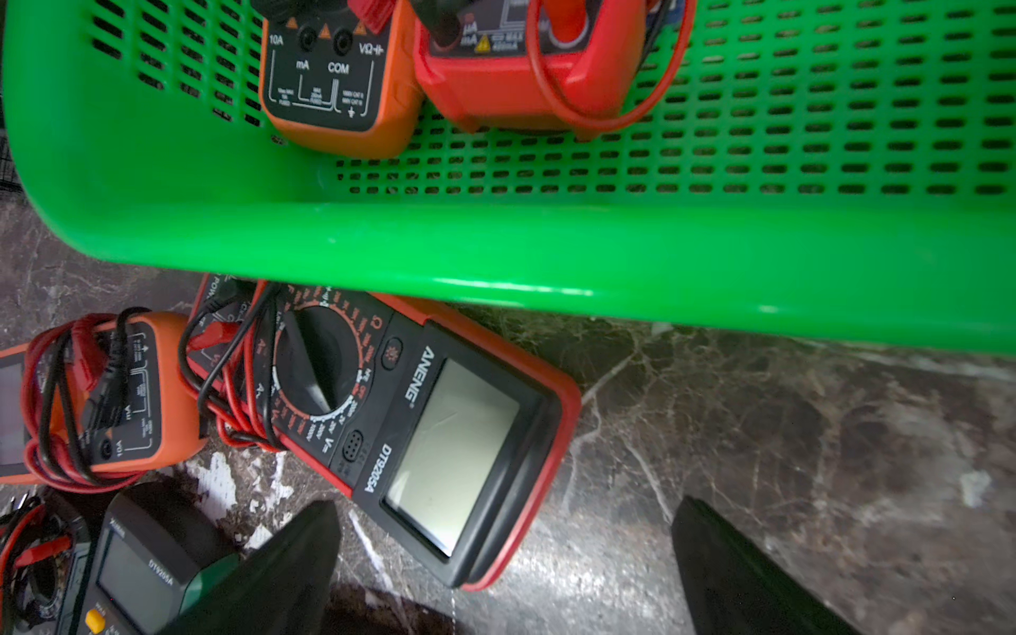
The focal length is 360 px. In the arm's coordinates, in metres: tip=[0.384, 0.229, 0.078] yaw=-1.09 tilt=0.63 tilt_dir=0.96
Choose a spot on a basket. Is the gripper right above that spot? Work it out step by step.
Basket: at (550, 263)
Spot straight below the gripper: (536, 479)
Error right in the picture ~ 0.020 m
Error up in the picture ~ 0.055 m
Picture right, in the arm's axes = (cos(yaw), sin(yaw)) = (cos(-1.09), sin(-1.09)) = (0.462, -0.887)
Picture up, in the arm's axes = (-sin(yaw), cos(yaw)) = (0.887, 0.462)
Move = error right * picture right + error up * picture up = 0.020 * (0.462, -0.887) + 0.055 * (0.887, 0.462) = (0.058, 0.008) m
New position = tip + move = (0.384, 0.229) + (0.058, 0.008) = (0.442, 0.237) m
Length of the move = sqrt(0.058**2 + 0.008**2) = 0.059 m
Lined up (within 0.02 m)? 0.059 >= 0.02, so no
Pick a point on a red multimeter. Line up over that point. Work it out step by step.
Red multimeter: at (385, 418)
Spot straight below the gripper: (536, 479)
Error right in the picture ~ -0.062 m
Error up in the picture ~ 0.018 m
Picture right, in the arm's axes = (cos(yaw), sin(yaw)) = (cos(-1.09), sin(-1.09)) = (0.462, -0.887)
Picture up, in the arm's axes = (-sin(yaw), cos(yaw)) = (0.887, 0.462)
Move = error right * picture right + error up * picture up = -0.062 * (0.462, -0.887) + 0.018 * (0.887, 0.462) = (-0.013, 0.063) m
New position = tip + move = (0.384, 0.229) + (-0.013, 0.063) = (0.371, 0.292) m
Length of the move = sqrt((-0.013)**2 + 0.063**2) = 0.064 m
Already lined up (within 0.02 m)? 0.064 >= 0.02, so no
